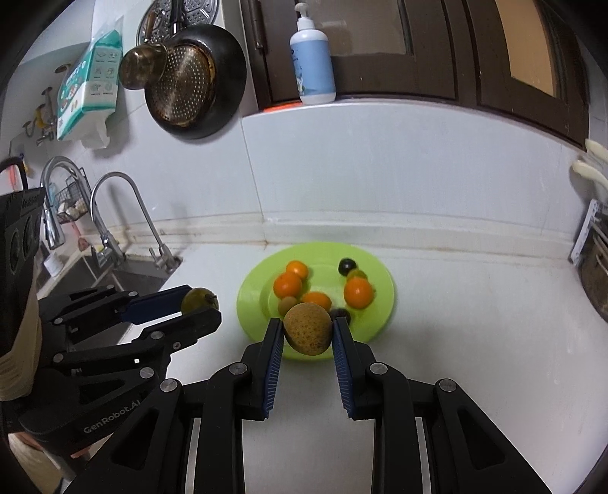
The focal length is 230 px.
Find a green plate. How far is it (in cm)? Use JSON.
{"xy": [256, 301], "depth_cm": 32.9}
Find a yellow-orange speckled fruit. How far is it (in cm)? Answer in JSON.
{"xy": [307, 323], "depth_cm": 11.0}
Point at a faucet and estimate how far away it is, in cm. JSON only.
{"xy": [165, 261], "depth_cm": 45.0}
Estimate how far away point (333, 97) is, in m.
0.303
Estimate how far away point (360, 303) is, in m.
0.285
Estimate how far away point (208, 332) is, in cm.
13.0
